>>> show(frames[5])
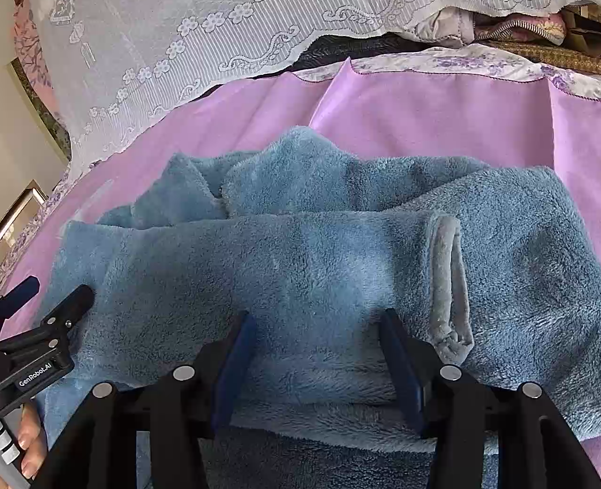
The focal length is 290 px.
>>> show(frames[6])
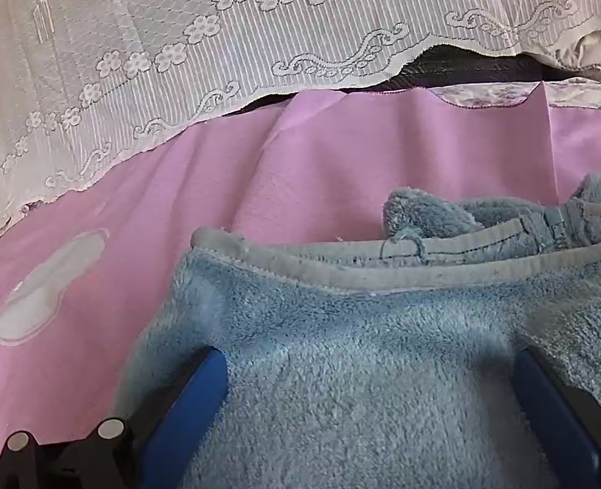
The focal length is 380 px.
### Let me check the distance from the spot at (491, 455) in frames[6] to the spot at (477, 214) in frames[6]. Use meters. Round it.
roughly 0.12 m

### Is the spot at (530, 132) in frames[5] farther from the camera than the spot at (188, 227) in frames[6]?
no

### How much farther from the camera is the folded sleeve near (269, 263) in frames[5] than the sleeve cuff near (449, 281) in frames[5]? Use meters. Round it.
roughly 0.03 m

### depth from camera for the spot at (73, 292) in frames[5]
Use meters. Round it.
roughly 0.16 m

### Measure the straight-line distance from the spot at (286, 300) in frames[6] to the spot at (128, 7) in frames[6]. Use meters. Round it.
roughly 0.54 m

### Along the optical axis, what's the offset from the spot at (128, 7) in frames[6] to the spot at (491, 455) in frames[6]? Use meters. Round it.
roughly -0.35 m

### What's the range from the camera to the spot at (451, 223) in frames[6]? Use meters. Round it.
roughly 0.15 m

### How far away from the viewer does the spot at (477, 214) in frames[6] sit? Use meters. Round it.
roughly 0.17 m

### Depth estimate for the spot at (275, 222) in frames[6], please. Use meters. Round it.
roughly 0.23 m

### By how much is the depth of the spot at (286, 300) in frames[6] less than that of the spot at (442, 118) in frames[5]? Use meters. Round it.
0.09 m

